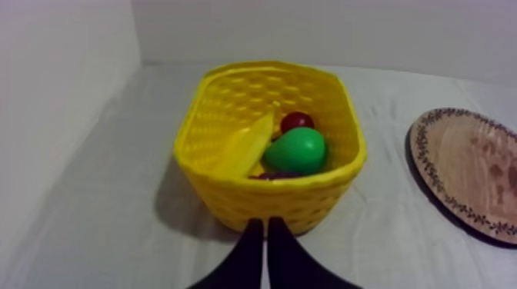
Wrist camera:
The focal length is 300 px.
Check whether the woven yellow basket @ (307, 204) measures more than 100 mm from side to side. Return a boolean.
true
So how far is the woven yellow basket @ (307, 204) from the yellow banana @ (245, 147) (mm)?
around 139 mm
Camera distance of the yellow banana @ (245, 147) (mm)?
around 376 mm
Please report the distance between the lens and the woven yellow basket @ (307, 204). Answer in mm.
around 262 mm
